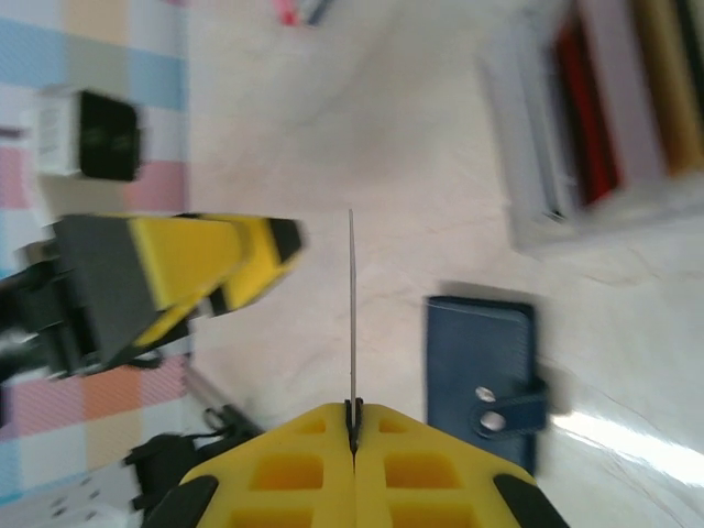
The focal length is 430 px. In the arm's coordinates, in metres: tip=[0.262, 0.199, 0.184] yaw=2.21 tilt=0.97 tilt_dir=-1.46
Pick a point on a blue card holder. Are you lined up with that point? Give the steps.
Blue card holder: at (480, 369)
Where the gripper would land if lowered straight down: (648, 329)
Offset right in the picture ≈ -0.082 m
Offset up in the picture ≈ -0.033 m
Picture right, in the arm's axes = (cos(yaw), sin(yaw)) = (cos(2.21), sin(2.21)) = (-0.597, 0.803)
Picture up, in the arm's axes = (-sin(yaw), cos(yaw)) = (-0.803, -0.597)
Move = offset right × picture right + offset up × picture up = -0.082 × (-0.597, 0.803) + (-0.033) × (-0.803, -0.597) = (0.075, -0.046) m
New position = tip + move = (0.262, 0.199) + (0.075, -0.046) = (0.337, 0.153) m
Distance to move = √(0.075² + (-0.046)²) = 0.088 m
Lined up (within 0.02 m)? 0.088 ≥ 0.02, so no
